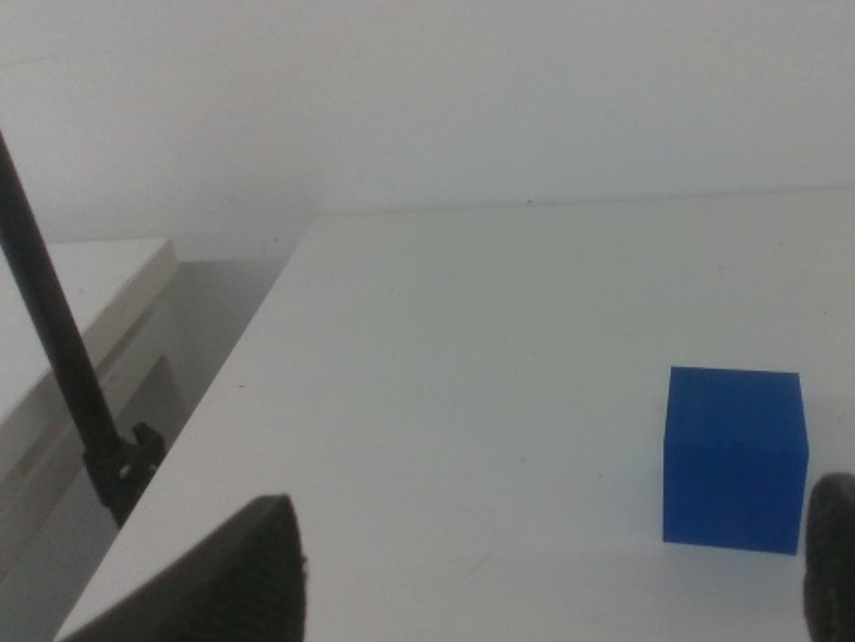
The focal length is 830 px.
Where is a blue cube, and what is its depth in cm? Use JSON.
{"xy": [734, 458], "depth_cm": 30.3}
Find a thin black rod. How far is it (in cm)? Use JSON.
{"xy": [35, 277], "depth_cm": 41.4}
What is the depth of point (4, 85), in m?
0.609
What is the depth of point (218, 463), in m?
0.406
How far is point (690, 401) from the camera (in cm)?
32.5
